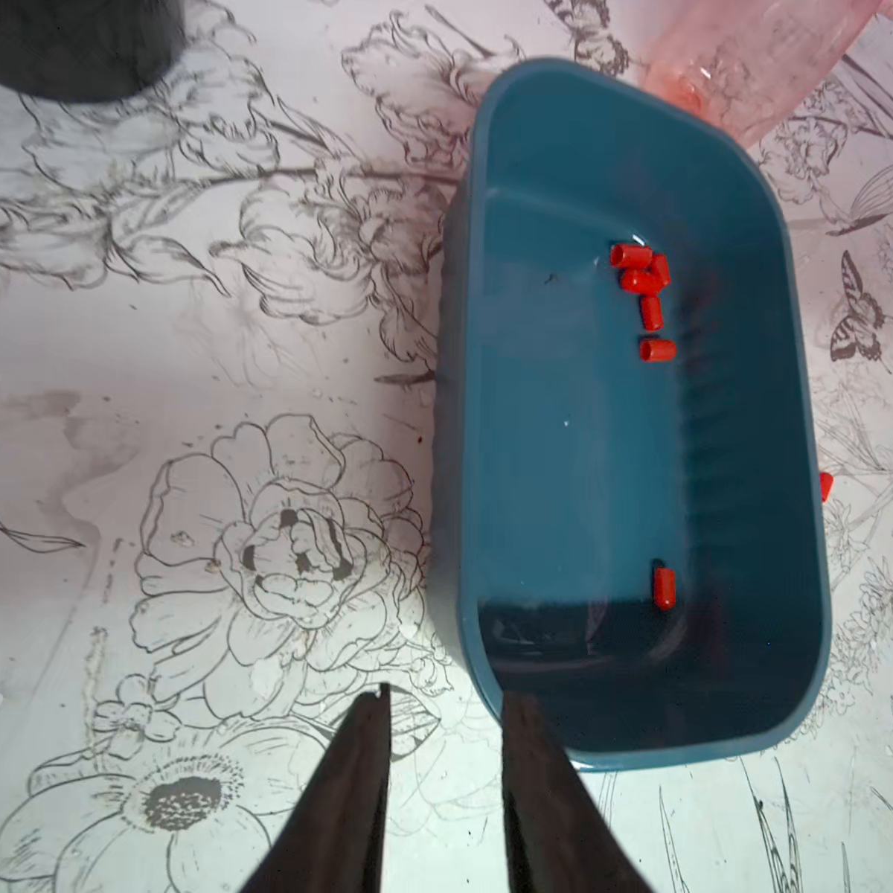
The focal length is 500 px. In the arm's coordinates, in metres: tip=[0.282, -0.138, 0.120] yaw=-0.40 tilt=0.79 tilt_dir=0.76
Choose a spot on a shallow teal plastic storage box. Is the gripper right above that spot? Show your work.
Shallow teal plastic storage box: pixel (609, 463)
Spot straight below the gripper: (341, 647)
Offset right in the image ≈ 0.130 m
Offset up in the image ≈ 0.076 m
Image right, in the arm's axes = (cos(yaw), sin(yaw)) = (cos(-0.40), sin(-0.40)) = (0.921, -0.389)
Image up, in the arm's axes = (-sin(yaw), cos(yaw)) = (0.389, 0.921)
Move = offset right × image right + offset up × image up = 0.130 × (0.921, -0.389) + 0.076 × (0.389, 0.921) = (0.149, 0.019) m
New position = tip + move = (0.282, -0.138) + (0.149, 0.019) = (0.431, -0.119) m
Distance to move = √(0.149² + 0.019²) = 0.150 m
Lined up (within 0.02 m)? 0.150 ≥ 0.02, so no
